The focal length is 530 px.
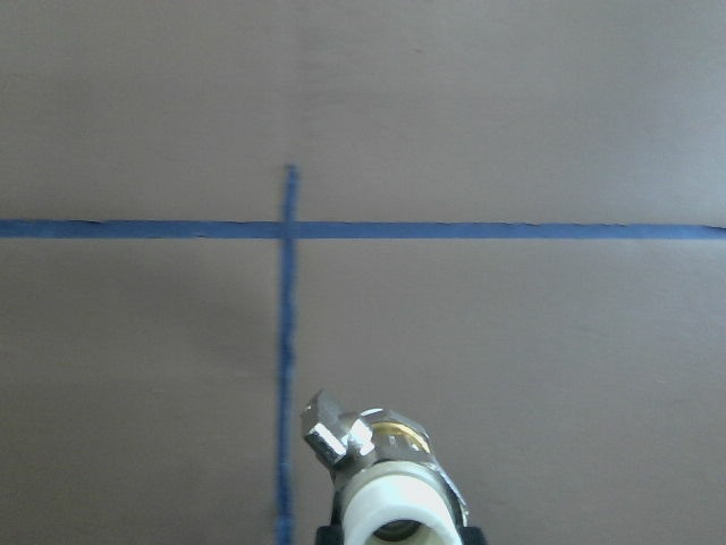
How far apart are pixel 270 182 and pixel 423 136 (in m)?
0.097

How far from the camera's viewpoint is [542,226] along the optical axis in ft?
1.103

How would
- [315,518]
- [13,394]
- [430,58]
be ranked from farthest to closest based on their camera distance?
[430,58] → [315,518] → [13,394]

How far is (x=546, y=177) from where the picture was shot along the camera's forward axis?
0.338 m

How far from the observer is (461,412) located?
321 mm

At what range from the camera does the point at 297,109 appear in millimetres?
307

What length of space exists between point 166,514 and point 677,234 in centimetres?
36.2

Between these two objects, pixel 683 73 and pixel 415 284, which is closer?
pixel 415 284

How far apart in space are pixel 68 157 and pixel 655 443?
39.7cm

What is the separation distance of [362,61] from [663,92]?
0.684 ft

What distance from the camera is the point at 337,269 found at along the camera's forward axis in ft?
1.013

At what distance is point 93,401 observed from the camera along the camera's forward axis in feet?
0.918

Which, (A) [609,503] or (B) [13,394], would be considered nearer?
(B) [13,394]

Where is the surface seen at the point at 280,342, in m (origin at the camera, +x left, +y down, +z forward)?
(0.047, 0.038, 0.301)

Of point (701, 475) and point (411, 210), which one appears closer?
point (411, 210)

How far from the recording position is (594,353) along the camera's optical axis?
340 mm

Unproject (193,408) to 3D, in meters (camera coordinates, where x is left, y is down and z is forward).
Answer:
(0.093, 0.073, 0.290)

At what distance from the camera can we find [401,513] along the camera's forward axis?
17.5 centimetres

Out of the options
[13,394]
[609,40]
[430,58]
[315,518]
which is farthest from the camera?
[609,40]

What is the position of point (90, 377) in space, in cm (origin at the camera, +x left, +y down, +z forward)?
(14.5, 5.4, 28.0)

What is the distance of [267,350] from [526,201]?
0.185 m

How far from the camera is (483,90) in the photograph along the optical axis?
0.331 m

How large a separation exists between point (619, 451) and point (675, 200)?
0.172 metres
